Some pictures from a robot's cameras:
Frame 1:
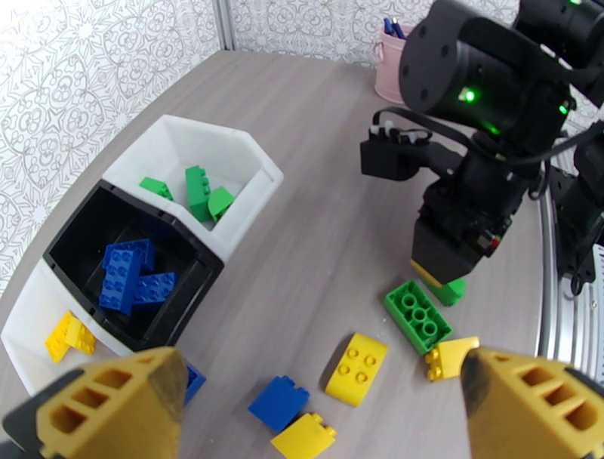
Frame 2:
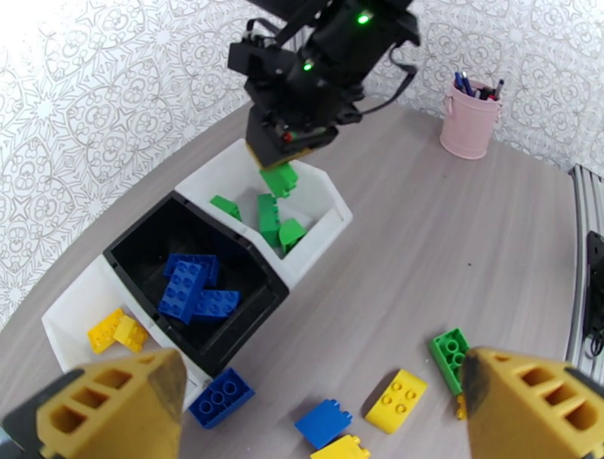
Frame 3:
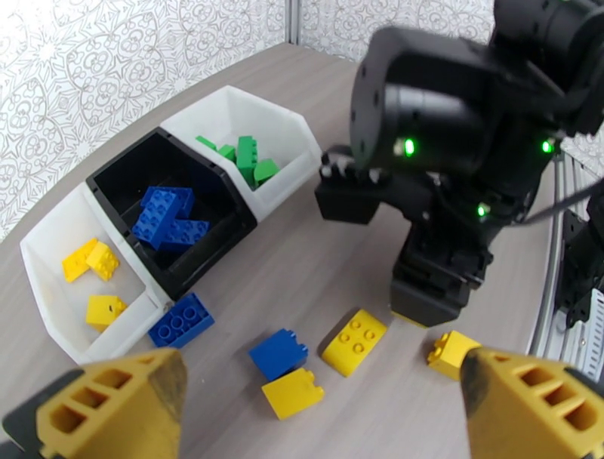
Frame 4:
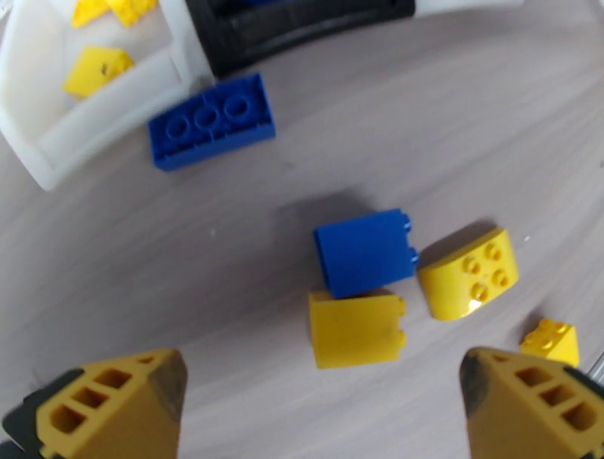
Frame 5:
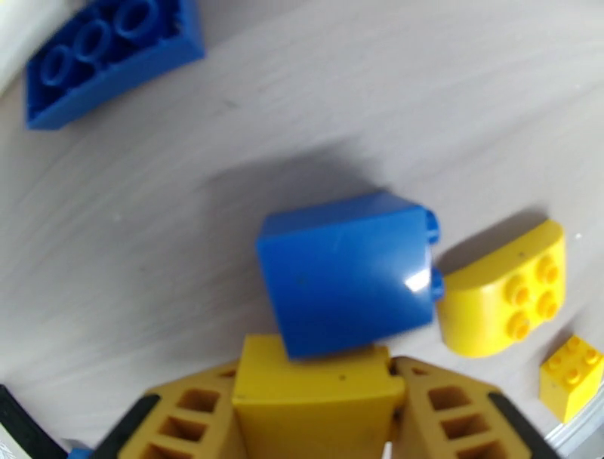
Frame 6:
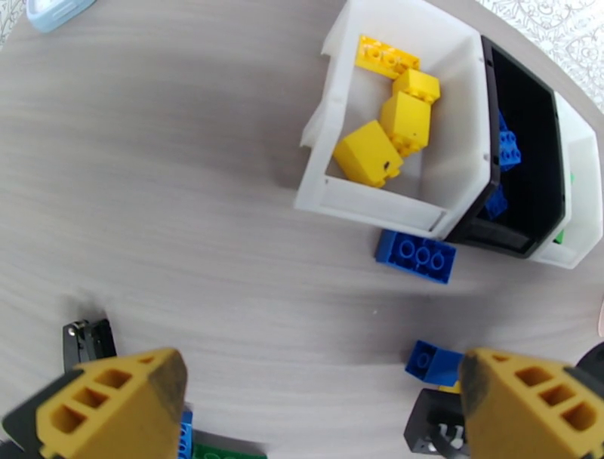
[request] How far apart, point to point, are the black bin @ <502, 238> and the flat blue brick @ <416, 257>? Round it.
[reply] roughly 9 cm
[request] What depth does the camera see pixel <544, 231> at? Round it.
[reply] roughly 24 cm
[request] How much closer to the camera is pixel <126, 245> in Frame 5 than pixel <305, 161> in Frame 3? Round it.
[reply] 28 cm
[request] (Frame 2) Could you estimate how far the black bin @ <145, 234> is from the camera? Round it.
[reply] roughly 33 cm
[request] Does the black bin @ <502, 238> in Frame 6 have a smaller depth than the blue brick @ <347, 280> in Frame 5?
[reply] no
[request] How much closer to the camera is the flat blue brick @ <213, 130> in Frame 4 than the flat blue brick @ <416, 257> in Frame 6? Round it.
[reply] 9 cm
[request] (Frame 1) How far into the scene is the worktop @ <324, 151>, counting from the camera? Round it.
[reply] roughly 42 cm
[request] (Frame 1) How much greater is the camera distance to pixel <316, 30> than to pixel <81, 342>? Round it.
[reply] roughly 39 cm
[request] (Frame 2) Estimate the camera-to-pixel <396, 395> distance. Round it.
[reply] roughly 25 cm
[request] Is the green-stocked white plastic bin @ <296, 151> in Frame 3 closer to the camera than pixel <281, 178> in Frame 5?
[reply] no
